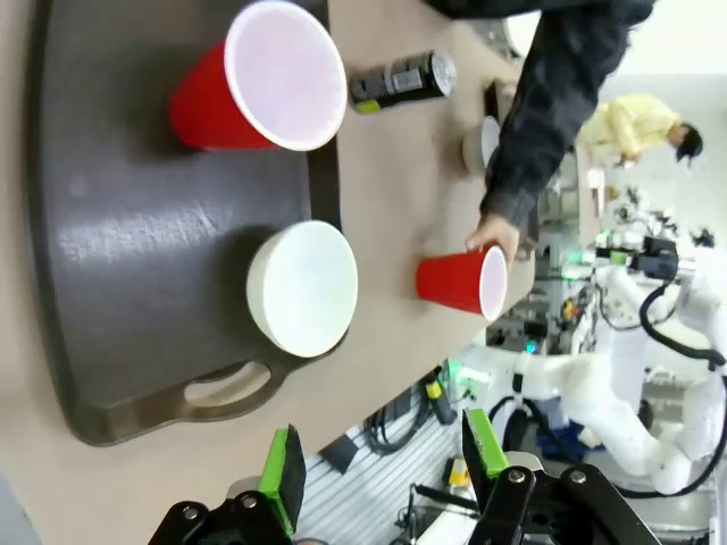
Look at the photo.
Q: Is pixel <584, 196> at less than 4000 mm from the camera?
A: yes
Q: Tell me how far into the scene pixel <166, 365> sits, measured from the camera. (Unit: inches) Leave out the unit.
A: 12.3
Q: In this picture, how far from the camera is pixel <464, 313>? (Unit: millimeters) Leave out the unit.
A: 752
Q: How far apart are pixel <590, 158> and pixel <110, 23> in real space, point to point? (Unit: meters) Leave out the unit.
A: 2.537
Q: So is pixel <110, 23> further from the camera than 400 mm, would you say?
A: no
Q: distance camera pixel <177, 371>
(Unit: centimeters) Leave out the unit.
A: 32.0
